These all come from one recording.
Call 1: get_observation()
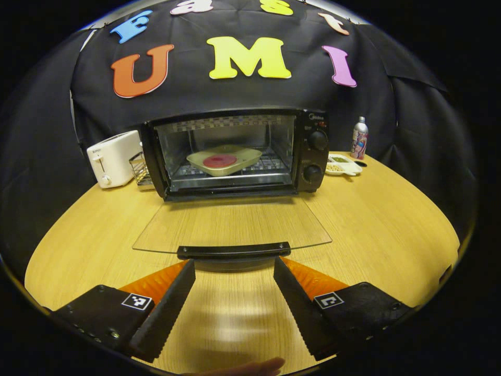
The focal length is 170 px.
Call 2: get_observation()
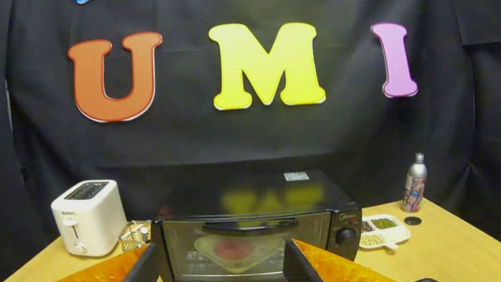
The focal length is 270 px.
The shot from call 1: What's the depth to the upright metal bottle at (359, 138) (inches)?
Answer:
18.3
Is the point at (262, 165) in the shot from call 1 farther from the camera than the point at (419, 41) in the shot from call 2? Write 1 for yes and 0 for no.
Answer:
0
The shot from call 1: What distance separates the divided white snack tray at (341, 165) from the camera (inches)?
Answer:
17.0
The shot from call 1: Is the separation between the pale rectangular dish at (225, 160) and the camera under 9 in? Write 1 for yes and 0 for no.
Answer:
0
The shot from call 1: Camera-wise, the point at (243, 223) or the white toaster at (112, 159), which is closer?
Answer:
point at (243, 223)
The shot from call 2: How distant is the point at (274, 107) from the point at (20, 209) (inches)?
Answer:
34.5
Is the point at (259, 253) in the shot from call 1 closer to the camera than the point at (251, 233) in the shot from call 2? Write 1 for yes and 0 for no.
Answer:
1
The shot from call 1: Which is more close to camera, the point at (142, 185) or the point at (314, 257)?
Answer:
point at (314, 257)
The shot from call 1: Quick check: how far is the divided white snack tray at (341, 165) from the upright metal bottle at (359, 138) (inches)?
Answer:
6.7
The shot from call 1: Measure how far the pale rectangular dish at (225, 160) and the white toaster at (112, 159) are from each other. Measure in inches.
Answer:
12.3
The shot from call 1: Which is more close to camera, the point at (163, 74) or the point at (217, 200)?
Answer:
point at (217, 200)
